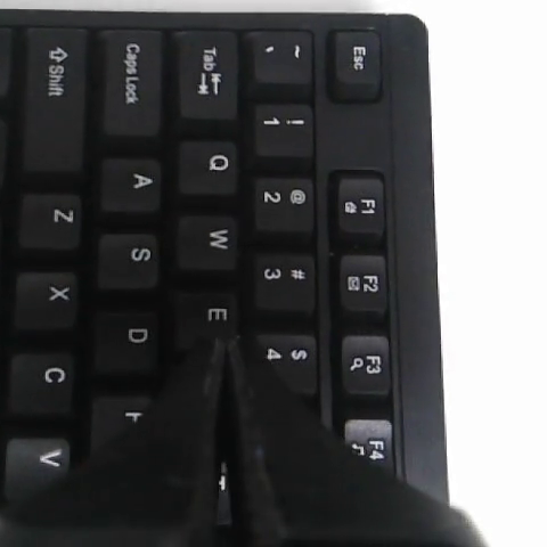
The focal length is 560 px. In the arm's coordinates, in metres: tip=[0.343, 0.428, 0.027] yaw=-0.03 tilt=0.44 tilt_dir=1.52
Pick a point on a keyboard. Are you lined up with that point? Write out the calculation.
Keyboard: pixel (113, 188)
Going straight down, the gripper lands at: (222, 397)
Gap right in the picture ≈ -0.028 m
Gap up in the picture ≈ 0.050 m
Picture right, in the arm's axes = (cos(yaw), sin(yaw)) = (cos(-0.03), sin(-0.03)) = (1.000, -0.030)
Picture up, in the arm's axes = (-sin(yaw), cos(yaw)) = (0.030, 1.000)
Move = gap right × picture right + gap up × picture up = -0.028 × (1.000, -0.030) + 0.050 × (0.030, 1.000) = (-0.026, 0.051) m
Goal = tip + move = (0.343, 0.428) + (-0.026, 0.051) = (0.317, 0.479) m
Distance to move = √((-0.026)² + 0.051²) = 0.057 m
Lined up (within 0.02 m)? 0.057 ≥ 0.02, so no
